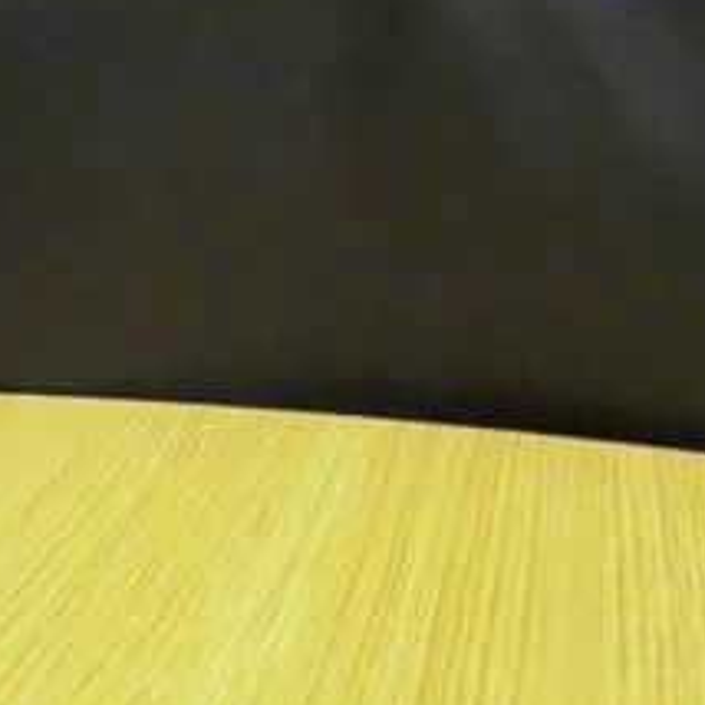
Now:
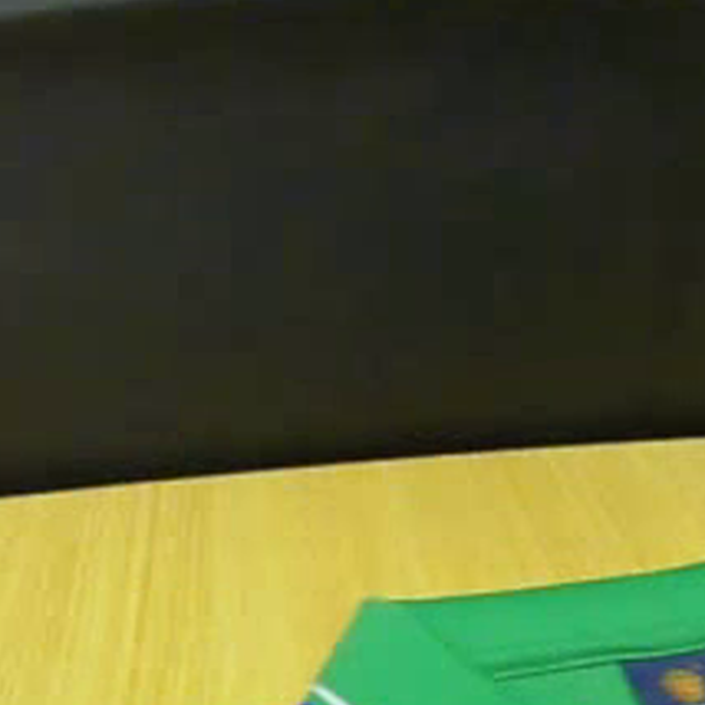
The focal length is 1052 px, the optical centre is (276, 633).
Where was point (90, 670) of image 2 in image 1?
out of view
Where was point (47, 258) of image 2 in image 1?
out of view
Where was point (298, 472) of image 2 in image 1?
out of view
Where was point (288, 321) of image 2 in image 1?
out of view
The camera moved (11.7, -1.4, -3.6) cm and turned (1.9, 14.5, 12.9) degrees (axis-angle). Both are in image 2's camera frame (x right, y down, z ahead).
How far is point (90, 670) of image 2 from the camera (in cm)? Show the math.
Match in image 1: out of view, so can't triangulate
Depth ≈ 26.2 cm
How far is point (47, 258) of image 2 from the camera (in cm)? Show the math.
Match in image 1: out of view, so can't triangulate
Depth ≈ 29.1 cm
